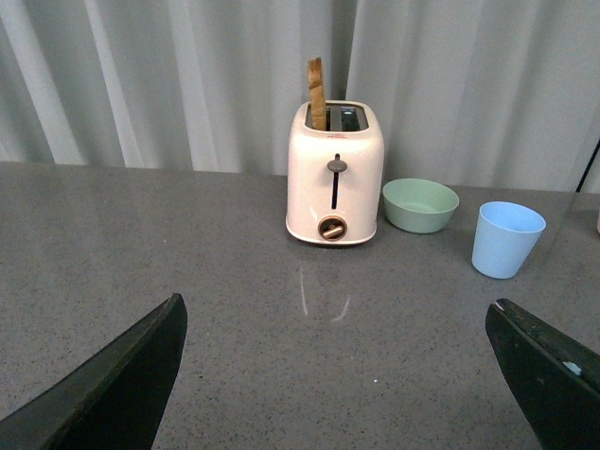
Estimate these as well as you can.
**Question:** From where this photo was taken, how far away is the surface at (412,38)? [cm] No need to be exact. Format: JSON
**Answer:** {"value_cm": 64}

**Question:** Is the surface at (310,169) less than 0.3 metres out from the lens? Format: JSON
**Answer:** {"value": false}

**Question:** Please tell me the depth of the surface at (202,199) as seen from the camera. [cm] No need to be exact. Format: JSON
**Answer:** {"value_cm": 69}

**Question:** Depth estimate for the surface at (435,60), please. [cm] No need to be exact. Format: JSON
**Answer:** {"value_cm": 64}

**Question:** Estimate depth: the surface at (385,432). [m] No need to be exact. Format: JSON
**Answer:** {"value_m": 0.32}

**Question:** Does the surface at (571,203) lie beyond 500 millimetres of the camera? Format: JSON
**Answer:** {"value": true}

